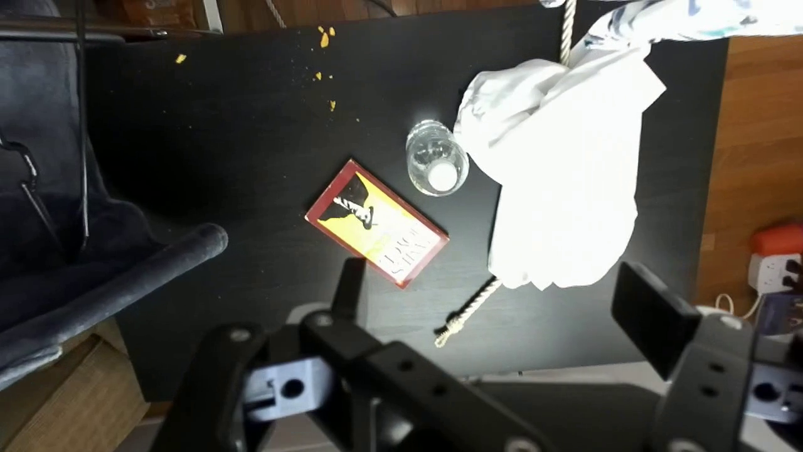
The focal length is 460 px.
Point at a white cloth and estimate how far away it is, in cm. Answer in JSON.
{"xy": [564, 181], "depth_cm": 58.7}
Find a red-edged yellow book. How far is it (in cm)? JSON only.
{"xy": [376, 226], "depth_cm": 65.5}
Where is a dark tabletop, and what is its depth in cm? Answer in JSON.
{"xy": [251, 125], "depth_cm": 61.7}
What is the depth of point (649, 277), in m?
0.143
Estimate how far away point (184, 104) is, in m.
0.607
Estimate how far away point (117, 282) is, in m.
0.433
